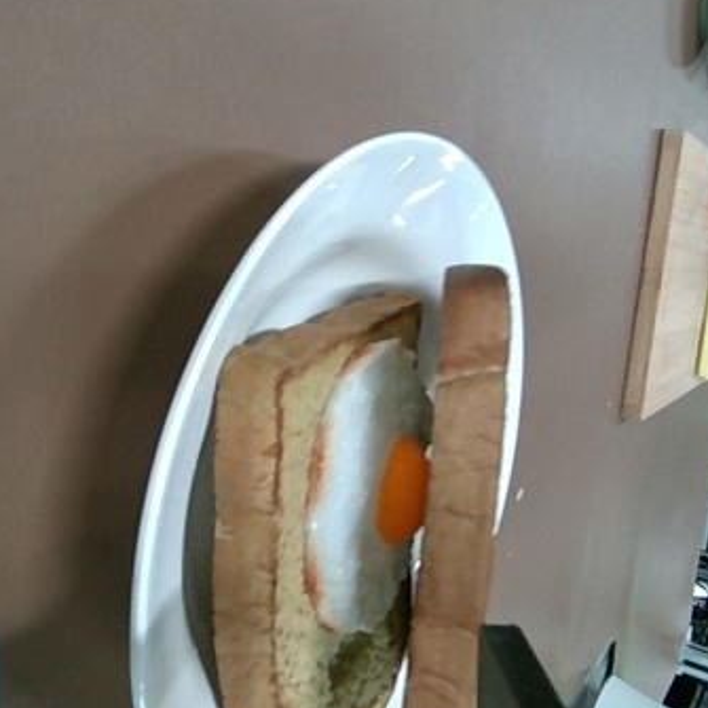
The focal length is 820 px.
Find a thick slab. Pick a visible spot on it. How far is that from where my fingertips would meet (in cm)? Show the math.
Where the fingertips would meet: pixel (238, 642), depth ≈ 16.4 cm
Thick slab: pixel (463, 537), depth ≈ 20.9 cm
Forward = object depth - fingertip depth = 20.9 - 16.4 = 4.5 cm
Right of the fingertips ≈ 5.5 cm
Down from the fingertips ≈ -1.0 cm
Total distance = √(forward² + right² + down²) = √(4.5² + 5.5² + (-1.0)²) = 7.2 cm
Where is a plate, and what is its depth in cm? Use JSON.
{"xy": [368, 220], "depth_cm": 24.9}
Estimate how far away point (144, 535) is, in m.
0.164
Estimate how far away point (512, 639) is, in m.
0.140
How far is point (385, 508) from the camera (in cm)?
23.7
